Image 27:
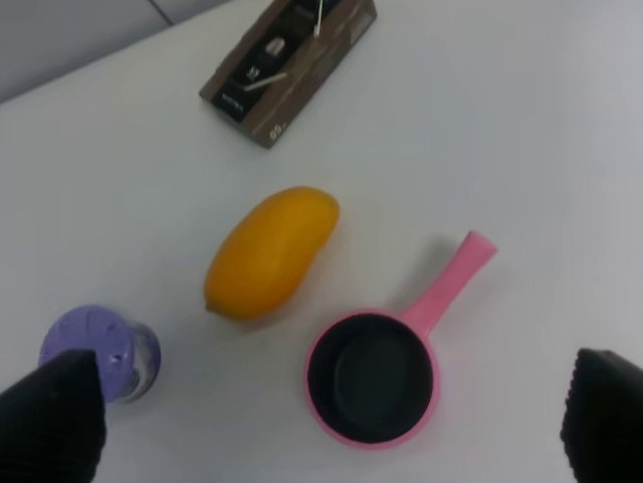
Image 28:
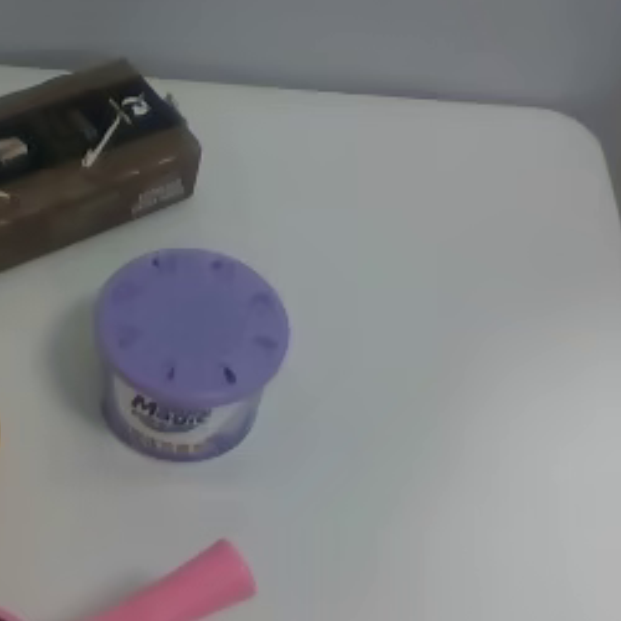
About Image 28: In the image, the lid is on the left.
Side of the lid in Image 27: left.
